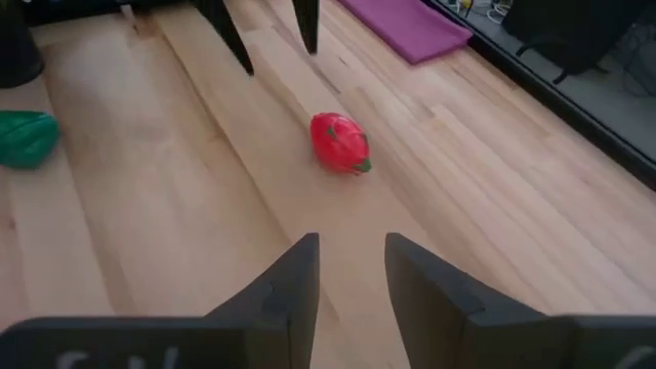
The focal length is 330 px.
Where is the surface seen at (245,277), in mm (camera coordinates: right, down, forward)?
(-63, 72, 263)

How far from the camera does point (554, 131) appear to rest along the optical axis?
41.3cm

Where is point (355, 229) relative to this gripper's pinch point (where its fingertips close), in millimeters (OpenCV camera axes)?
(16, 20, 190)

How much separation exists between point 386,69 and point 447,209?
0.215 metres

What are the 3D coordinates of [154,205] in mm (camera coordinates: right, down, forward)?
(-149, 17, 287)

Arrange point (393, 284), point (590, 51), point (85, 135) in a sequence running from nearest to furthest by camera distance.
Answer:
point (393, 284)
point (85, 135)
point (590, 51)

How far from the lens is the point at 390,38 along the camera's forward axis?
0.466 m

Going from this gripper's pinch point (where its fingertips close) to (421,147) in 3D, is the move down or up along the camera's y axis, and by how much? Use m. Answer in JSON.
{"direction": "up", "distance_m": 0.061}

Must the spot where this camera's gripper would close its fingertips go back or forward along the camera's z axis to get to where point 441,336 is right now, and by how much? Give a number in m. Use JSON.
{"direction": "back", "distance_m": 0.041}

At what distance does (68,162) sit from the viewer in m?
0.299

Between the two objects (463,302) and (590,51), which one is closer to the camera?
(463,302)

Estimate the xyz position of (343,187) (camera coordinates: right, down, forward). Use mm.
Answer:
(18, 1, 323)

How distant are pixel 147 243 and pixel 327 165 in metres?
0.170

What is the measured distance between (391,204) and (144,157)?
239mm

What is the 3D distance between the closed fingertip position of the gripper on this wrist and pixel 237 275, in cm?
18.2

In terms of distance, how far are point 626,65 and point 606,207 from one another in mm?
2545

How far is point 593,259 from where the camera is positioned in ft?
1.031

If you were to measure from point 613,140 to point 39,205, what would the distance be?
60.1cm

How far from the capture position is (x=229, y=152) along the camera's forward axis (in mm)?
329

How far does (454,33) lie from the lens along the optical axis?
48.3 centimetres

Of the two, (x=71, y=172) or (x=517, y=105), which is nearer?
(x=71, y=172)

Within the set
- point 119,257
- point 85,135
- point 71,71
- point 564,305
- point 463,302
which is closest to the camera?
point 463,302

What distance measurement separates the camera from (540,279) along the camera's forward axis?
29.6 centimetres

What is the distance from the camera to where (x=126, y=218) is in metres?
0.277

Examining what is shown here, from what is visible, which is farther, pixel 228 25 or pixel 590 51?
pixel 590 51

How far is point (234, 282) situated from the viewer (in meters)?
0.260

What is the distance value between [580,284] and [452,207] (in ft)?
0.425
